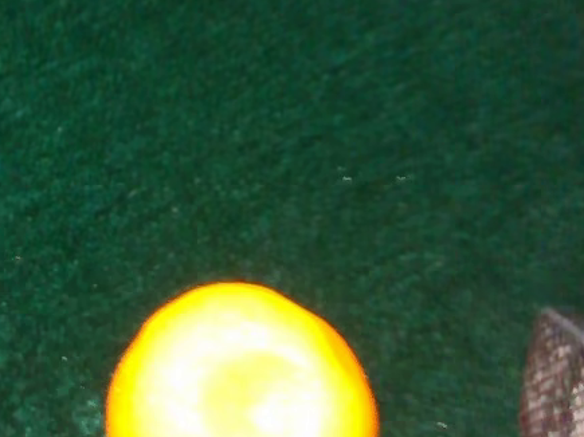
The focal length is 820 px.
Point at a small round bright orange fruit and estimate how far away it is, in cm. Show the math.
Position in the image: (238, 390)
Endpoints: (110, 384), (367, 384)
Span in pixels = 367 - 110 = 257 px
Actual span: about 7.1 cm
Distance from the camera = focal length * actual span / span in pixels = 820 * 7.1 / 257 = 22.7 cm
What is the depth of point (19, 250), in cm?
28.0
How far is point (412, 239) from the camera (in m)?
0.28
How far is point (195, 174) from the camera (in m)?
0.29
